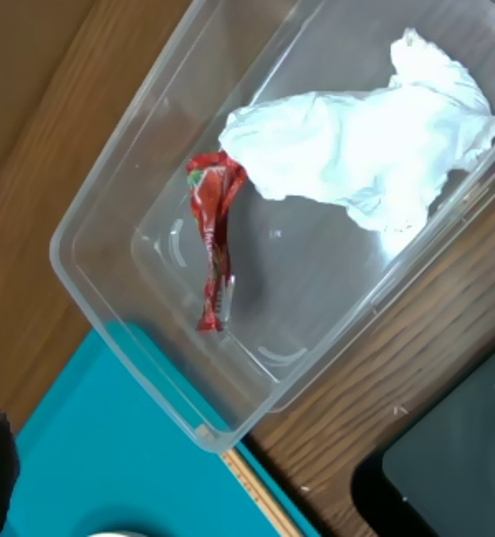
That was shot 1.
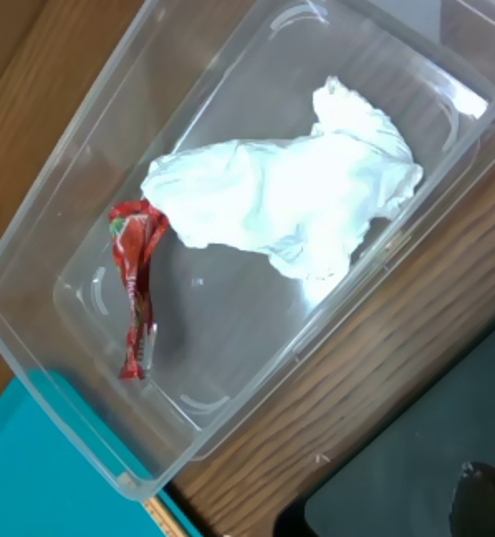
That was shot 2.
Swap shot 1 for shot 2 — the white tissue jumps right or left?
left
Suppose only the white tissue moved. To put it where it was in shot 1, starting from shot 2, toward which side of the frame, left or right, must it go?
right
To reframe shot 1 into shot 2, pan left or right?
right
